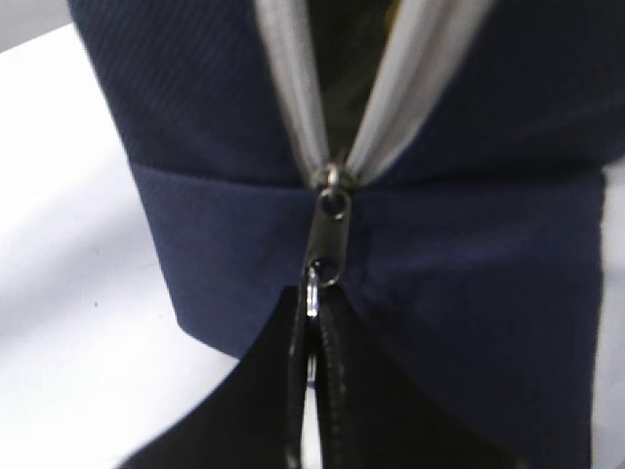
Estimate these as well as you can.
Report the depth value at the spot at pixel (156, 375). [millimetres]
The camera is 189 millimetres from the spot at pixel (156, 375).

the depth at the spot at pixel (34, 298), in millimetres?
Approximately 243 millimetres.

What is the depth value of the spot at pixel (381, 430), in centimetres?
6 centimetres.

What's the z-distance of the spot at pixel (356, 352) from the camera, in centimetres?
About 9 centimetres from the camera.

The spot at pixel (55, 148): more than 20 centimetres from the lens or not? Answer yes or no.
yes

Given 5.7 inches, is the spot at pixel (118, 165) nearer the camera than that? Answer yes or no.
no

